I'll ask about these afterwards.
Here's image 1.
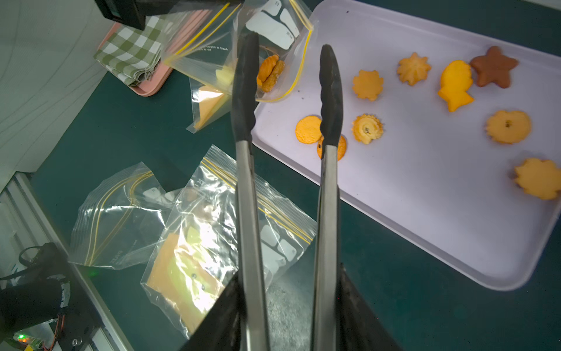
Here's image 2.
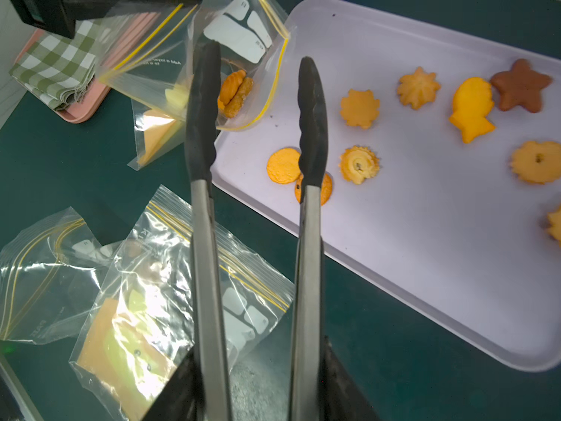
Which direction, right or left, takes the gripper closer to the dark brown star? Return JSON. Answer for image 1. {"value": "right"}
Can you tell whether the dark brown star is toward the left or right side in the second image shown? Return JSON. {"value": "right"}
